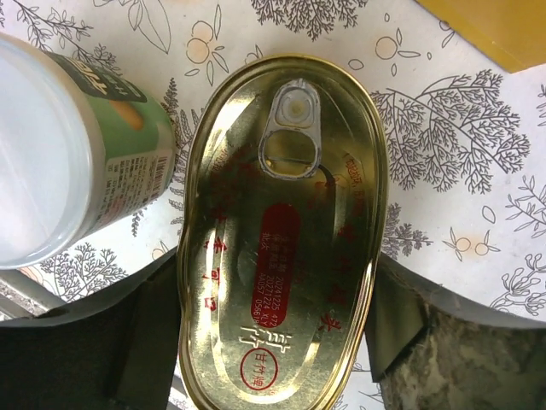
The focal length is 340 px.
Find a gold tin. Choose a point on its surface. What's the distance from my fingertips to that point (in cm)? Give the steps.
Where the fingertips would meet: pixel (274, 250), depth ≈ 14.9 cm
Gold tin: pixel (287, 178), depth ≈ 10.9 cm
Ahead = object depth − fingertip depth = 10.9 − 14.9 = -4.0 cm
Right of the fingertips ≈ 0.4 cm
Down from the fingertips ≈ -2.8 cm
Total distance = √(ahead² + right² + down²) = √((-4.0)² + 0.4² + (-2.8)²) = 4.9 cm
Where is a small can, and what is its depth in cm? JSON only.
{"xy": [88, 143], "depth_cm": 9.0}
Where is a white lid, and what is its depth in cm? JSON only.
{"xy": [44, 143], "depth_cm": 8.9}
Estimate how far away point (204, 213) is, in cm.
11.3
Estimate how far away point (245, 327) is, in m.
0.116
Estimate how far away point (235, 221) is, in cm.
11.2
